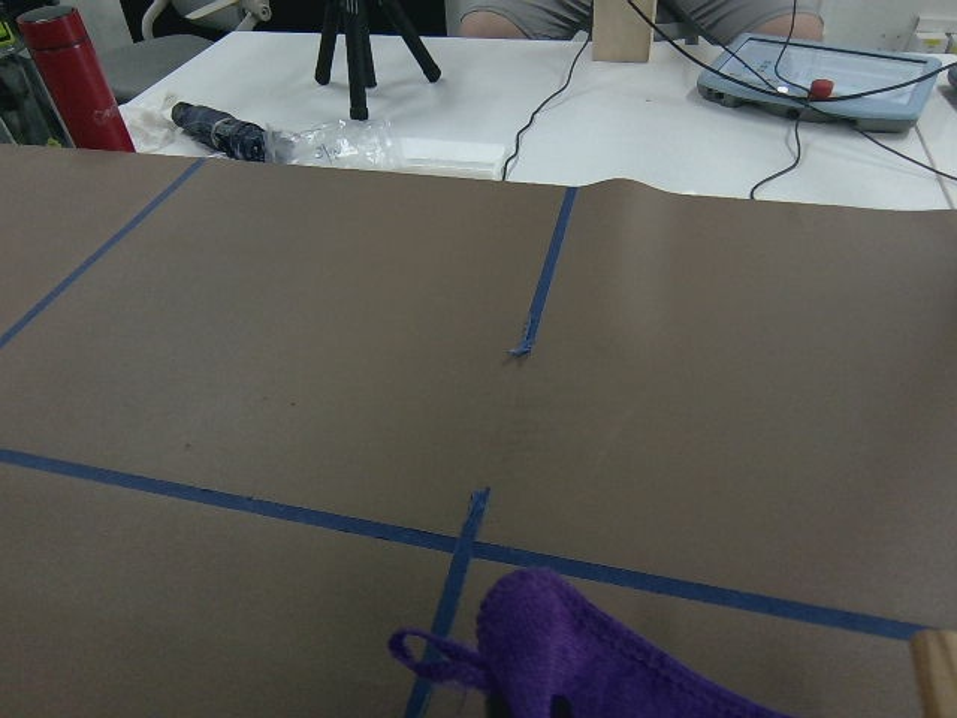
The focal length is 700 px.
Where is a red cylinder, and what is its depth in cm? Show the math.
Location: (54, 30)
Edges: (51, 93), (102, 72)
Span in pixels = √((102 − 51)² + (93 − 72)²) = 55 px
Physical span ≈ 6.1 cm
Depth = focal length × physical span ÷ span in pixels = 700 × 6.1 ÷ 55 = 77.6 cm
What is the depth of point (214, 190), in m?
0.699
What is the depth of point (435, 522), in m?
0.400
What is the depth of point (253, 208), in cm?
67.0
